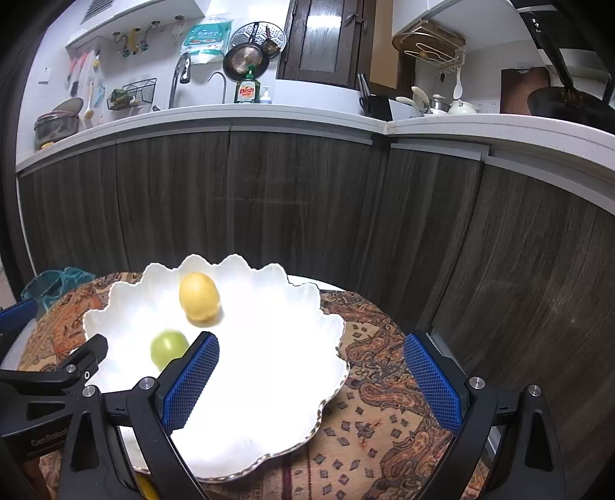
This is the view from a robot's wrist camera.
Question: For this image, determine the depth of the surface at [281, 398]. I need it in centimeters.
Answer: 20 centimeters

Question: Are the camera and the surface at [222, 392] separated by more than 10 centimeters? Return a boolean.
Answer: true

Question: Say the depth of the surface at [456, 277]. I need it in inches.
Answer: 14 inches

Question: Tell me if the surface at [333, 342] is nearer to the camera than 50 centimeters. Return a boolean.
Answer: true

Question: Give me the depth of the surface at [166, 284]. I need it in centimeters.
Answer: 28 centimeters

